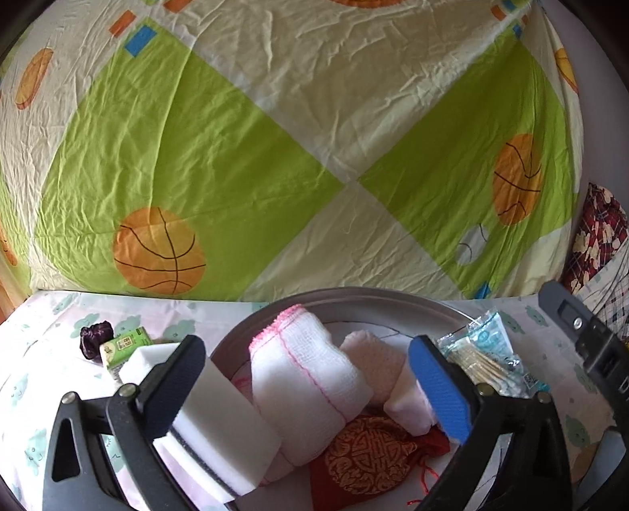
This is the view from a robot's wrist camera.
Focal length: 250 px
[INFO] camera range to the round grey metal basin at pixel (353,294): 0.270 metres
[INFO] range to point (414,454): 0.118 metres
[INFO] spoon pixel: spoon not found
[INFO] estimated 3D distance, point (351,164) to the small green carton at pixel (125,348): 0.328 metres
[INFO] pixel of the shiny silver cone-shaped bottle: not in frame
